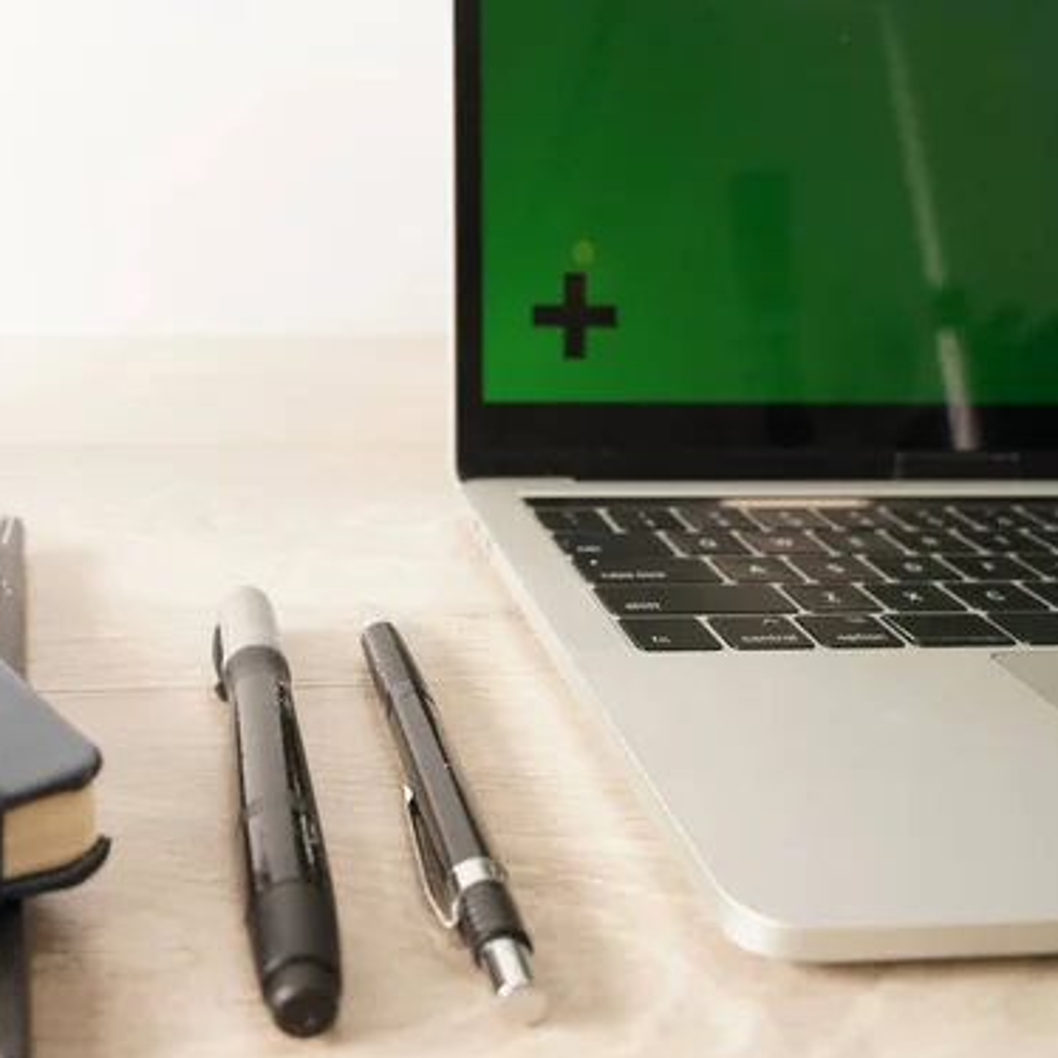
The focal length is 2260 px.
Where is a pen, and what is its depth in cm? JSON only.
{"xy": [275, 827], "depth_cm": 36.8}
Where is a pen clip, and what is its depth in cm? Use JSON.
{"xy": [428, 867], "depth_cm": 37.5}
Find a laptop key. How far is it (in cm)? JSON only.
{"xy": [691, 601], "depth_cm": 46.4}
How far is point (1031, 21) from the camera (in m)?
0.547
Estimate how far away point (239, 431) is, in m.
0.667
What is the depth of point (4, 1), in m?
0.639
